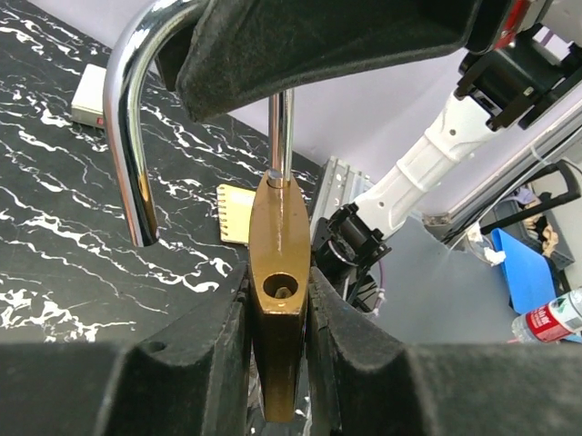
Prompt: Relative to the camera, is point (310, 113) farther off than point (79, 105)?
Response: Yes

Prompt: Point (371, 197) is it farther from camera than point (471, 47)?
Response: Yes

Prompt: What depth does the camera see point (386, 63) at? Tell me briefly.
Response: 4.3 inches or so.

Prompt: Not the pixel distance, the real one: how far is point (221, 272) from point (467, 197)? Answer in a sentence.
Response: That's roughly 21.7 inches.

